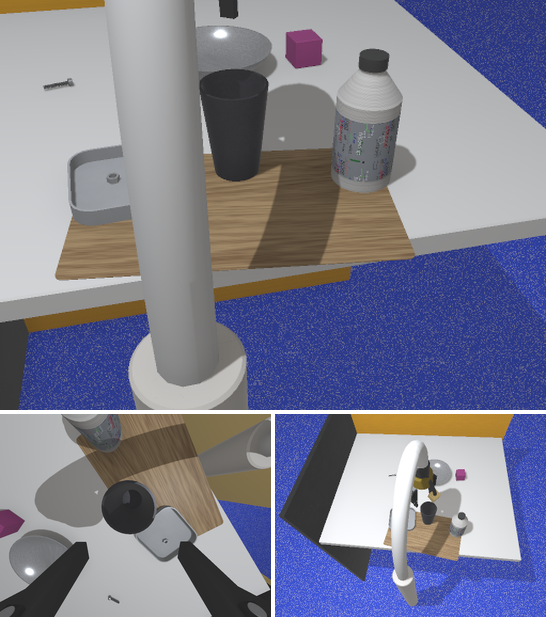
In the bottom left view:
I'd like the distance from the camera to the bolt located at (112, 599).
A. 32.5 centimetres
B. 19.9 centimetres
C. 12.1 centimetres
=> A. 32.5 centimetres
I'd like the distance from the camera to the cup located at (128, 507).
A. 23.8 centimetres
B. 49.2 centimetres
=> A. 23.8 centimetres
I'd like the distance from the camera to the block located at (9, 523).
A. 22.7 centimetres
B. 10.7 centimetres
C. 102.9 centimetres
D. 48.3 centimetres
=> A. 22.7 centimetres
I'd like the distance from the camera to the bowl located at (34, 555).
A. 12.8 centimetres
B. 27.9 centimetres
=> B. 27.9 centimetres
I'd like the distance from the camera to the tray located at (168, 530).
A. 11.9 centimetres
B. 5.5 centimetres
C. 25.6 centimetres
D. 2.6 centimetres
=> C. 25.6 centimetres
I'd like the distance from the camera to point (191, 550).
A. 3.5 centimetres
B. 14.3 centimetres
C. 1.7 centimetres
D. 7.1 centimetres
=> D. 7.1 centimetres
